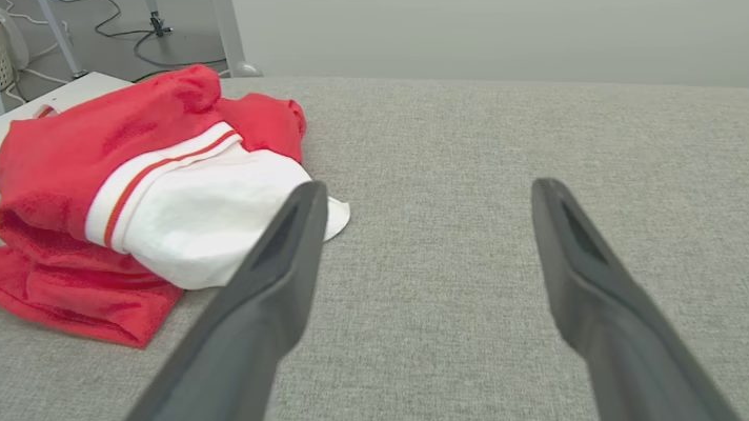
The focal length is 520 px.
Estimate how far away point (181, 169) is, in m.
0.239
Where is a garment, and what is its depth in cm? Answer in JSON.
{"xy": [150, 177], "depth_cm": 22.3}
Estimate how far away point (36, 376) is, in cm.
21.9
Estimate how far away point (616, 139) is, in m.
0.345
